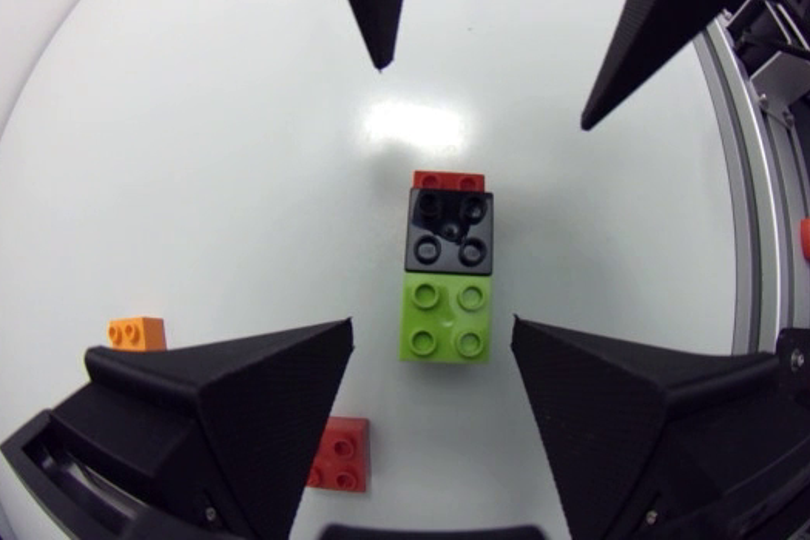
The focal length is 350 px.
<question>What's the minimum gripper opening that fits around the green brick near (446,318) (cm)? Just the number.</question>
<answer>3.1</answer>
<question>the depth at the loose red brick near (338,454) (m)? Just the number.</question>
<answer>0.122</answer>
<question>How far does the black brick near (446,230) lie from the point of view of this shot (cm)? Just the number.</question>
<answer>12.6</answer>
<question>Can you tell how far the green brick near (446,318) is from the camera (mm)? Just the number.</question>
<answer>119</answer>
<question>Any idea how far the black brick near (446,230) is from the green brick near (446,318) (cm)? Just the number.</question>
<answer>3.1</answer>
